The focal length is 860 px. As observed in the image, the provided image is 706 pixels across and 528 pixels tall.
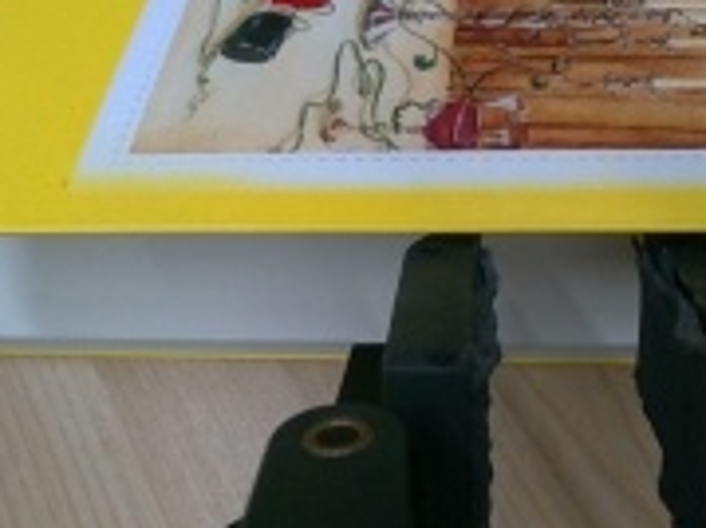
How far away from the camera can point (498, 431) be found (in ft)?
0.45

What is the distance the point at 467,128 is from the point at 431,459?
41 mm

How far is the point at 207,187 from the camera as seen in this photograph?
0.10 metres

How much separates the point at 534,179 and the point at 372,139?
0.063ft

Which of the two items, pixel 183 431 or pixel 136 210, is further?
pixel 183 431

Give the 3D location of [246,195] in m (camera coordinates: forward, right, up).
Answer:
(0.097, -0.011, 0.008)

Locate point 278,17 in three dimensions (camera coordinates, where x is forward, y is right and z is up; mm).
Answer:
(119, -10, 34)

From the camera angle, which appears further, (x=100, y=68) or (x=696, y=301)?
(x=100, y=68)

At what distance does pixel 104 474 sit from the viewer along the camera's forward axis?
0.15 meters

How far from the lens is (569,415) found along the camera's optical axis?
5.32 inches

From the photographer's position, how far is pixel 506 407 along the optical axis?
0.451 ft

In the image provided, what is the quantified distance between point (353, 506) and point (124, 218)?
0.158 ft

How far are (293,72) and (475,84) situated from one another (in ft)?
0.08

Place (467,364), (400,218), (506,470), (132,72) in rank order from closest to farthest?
1. (467,364)
2. (400,218)
3. (132,72)
4. (506,470)

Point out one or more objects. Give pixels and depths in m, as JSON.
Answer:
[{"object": "book", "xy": [644, 13], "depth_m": 0.106}]

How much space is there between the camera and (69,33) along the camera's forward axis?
122 mm

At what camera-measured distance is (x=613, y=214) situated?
0.288ft

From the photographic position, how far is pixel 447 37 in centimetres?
11.0
